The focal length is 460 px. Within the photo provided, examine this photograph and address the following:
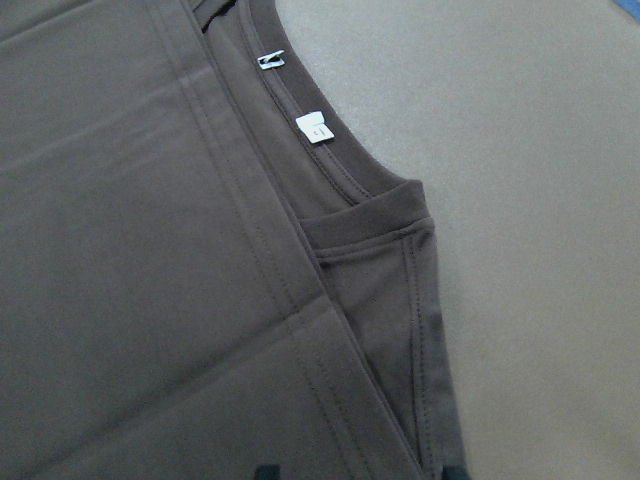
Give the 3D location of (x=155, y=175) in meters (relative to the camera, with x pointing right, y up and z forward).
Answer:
(-0.083, 0.031, 0.231)

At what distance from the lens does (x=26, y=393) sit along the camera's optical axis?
0.19 meters

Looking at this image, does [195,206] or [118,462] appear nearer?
[118,462]

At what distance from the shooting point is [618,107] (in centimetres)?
21.3

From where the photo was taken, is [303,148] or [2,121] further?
[2,121]

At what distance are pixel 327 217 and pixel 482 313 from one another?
0.249 feet

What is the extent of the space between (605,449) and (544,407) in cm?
2.2

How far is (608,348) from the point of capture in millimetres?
169

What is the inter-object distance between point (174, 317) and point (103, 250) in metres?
0.05

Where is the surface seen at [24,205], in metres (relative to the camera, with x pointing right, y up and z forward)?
(-0.150, 0.017, 0.234)

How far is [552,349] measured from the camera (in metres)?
0.17

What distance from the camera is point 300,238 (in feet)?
0.67

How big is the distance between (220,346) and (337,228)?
0.07m

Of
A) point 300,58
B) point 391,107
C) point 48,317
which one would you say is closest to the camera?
point 48,317

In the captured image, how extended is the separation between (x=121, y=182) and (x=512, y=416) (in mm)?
203

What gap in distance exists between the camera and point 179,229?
21.5 centimetres

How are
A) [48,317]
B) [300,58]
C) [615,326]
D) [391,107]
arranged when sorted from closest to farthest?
1. [615,326]
2. [48,317]
3. [391,107]
4. [300,58]

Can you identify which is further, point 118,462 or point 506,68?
point 506,68

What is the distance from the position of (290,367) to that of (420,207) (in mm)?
86

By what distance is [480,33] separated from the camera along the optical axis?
0.24 meters

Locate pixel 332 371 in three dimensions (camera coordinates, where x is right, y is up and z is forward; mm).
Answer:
(4, -51, 177)

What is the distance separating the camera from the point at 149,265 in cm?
20.9

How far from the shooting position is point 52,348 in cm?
19.8
